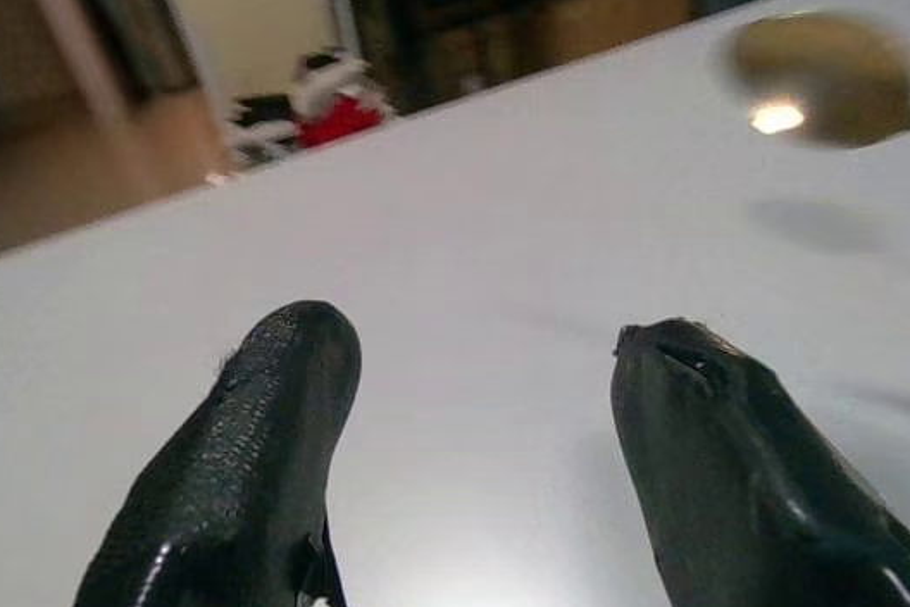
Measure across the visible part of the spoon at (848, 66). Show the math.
Physical size ≈ 4.0 cm
Endpoints: (848, 16), (848, 147)
Size in pixels = 147 − 16 = 131 px
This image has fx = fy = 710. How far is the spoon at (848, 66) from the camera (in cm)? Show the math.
Depth = focal length × physical size / size in pixels = 710 × 4.0 / 131 = 21.7 cm
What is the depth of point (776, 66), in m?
0.224
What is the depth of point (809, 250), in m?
0.337
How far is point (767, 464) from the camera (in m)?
0.065
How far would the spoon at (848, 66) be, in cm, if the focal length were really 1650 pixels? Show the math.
Depth = focal length × physical size / size in pixels = 1650 × 4.0 / 131 = 50.4 cm
